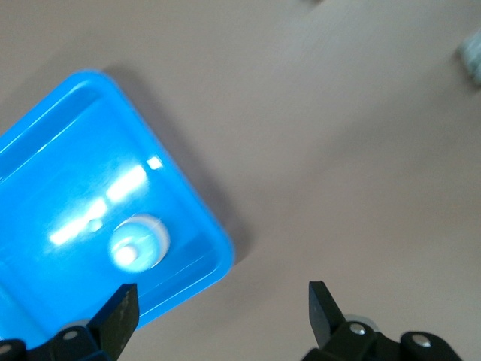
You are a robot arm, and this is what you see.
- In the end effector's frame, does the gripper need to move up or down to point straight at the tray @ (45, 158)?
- up
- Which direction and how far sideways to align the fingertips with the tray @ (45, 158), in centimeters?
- left: 21.6 cm
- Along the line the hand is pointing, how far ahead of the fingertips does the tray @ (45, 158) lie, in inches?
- about 7.2 in
